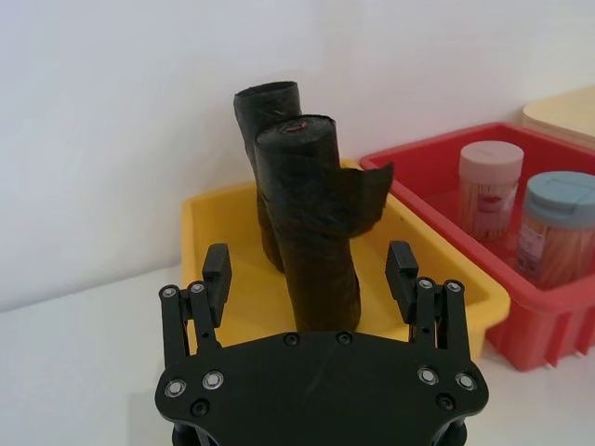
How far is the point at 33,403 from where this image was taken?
0.883 feet

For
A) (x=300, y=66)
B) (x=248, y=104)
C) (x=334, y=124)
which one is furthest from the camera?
(x=300, y=66)

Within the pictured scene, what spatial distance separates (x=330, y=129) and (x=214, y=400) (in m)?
0.146

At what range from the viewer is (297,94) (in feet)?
0.957

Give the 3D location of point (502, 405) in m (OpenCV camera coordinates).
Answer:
(0.130, 0.114, 0.228)

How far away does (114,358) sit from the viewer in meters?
0.298

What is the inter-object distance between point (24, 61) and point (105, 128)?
2.88 inches

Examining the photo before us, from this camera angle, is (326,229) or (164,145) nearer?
(326,229)

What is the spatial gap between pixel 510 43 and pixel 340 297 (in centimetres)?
35.0

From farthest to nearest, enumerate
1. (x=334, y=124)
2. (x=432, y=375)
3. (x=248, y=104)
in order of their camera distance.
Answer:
(x=248, y=104) → (x=334, y=124) → (x=432, y=375)

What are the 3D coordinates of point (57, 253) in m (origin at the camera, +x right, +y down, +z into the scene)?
(-0.241, 0.029, 0.366)

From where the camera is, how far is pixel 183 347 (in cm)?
13.2

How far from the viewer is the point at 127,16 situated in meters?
0.290

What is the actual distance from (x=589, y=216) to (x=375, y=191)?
6.61 inches

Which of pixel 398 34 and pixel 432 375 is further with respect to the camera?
pixel 398 34

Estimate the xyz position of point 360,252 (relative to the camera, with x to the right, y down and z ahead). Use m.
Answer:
(0.066, 0.029, 0.377)

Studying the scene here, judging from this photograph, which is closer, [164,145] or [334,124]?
[334,124]

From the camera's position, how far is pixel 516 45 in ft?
1.300

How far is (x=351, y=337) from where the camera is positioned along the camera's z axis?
119mm

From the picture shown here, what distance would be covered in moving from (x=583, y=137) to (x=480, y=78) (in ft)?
0.386

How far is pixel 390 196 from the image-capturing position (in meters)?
0.326

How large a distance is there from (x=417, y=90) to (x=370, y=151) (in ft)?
0.258

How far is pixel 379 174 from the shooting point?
188 mm
